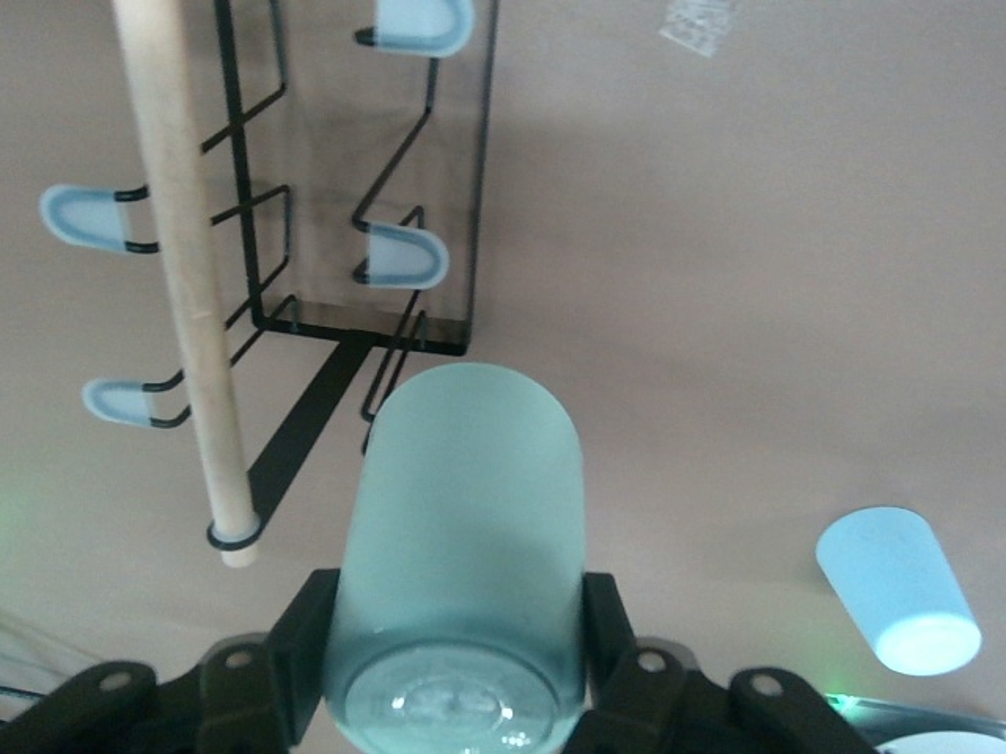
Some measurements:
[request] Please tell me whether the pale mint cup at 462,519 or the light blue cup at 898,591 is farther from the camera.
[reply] the light blue cup
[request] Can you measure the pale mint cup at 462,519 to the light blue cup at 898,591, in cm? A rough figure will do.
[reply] 35 cm
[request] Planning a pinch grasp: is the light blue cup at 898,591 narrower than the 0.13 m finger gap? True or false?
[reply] true
